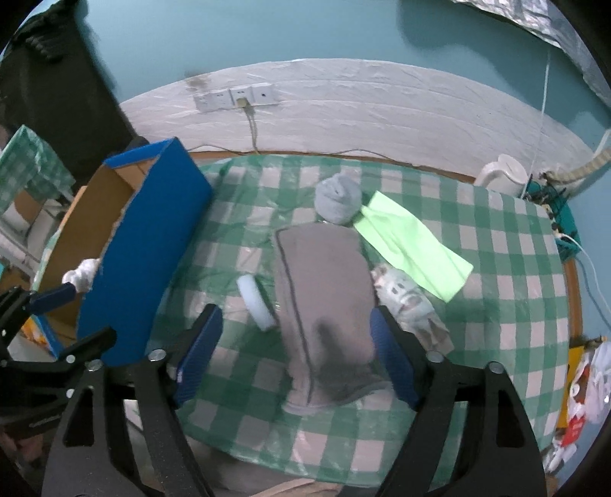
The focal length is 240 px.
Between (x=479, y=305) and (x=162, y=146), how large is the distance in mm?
461

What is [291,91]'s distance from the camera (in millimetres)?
645

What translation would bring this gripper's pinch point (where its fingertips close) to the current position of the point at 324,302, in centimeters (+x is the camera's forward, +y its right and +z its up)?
(8.1, 2.5, -1.3)

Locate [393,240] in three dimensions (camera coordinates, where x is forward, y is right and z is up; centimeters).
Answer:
(27.4, 12.1, 0.9)

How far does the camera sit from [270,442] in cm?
17.6

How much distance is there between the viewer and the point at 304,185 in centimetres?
32.9

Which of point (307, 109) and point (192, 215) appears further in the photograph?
point (307, 109)

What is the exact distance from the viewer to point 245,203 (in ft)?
1.074

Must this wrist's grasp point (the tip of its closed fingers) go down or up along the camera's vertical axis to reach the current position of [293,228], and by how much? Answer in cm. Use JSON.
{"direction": "up", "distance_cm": 5.9}

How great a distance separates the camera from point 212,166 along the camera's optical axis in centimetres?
37.6

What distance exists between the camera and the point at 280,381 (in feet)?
0.722

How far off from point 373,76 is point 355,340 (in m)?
0.687

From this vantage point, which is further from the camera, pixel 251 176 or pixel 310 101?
pixel 310 101

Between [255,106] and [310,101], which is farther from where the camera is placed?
[255,106]

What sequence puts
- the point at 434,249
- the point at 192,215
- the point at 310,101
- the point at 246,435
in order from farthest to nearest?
1. the point at 310,101
2. the point at 192,215
3. the point at 434,249
4. the point at 246,435

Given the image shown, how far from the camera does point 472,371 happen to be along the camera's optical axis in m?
0.063

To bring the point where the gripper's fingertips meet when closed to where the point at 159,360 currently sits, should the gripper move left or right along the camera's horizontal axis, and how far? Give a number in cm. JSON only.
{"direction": "left", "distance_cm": 5.2}

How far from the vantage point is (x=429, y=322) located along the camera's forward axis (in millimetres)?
193

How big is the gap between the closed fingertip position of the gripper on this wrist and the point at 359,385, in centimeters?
9.1

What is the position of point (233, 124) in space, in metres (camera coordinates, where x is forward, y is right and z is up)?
(0.818, -0.243, 0.485)

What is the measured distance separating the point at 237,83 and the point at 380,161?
58.7 cm

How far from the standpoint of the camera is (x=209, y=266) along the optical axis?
285 millimetres

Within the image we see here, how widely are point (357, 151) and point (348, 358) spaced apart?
788 mm

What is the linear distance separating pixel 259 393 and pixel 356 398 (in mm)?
111

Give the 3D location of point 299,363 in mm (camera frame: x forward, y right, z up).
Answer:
(183, 3, -98)

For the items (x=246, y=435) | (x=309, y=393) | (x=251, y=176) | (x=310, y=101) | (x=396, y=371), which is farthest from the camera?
(x=310, y=101)

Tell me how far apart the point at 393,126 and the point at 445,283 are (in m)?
0.620
